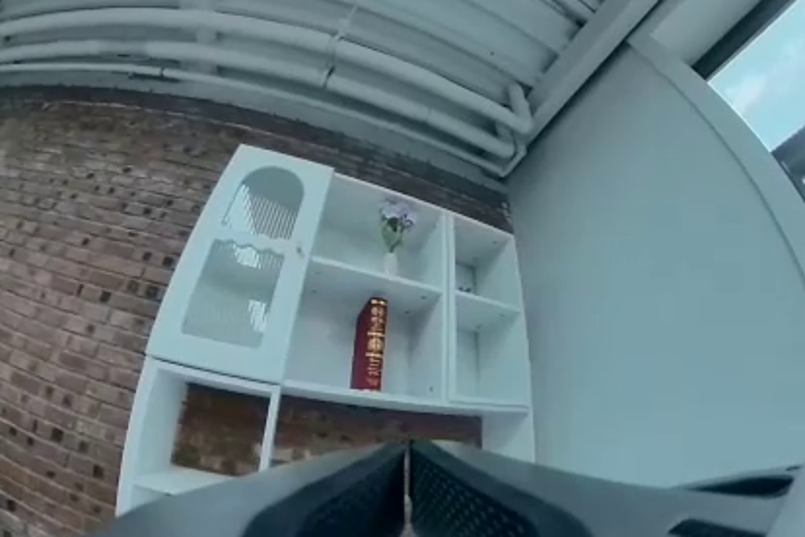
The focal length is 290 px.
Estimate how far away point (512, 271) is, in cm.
100.3
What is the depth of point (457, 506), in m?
0.077
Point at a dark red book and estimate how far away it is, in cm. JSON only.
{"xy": [372, 341], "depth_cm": 77.4}
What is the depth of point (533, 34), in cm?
111.2
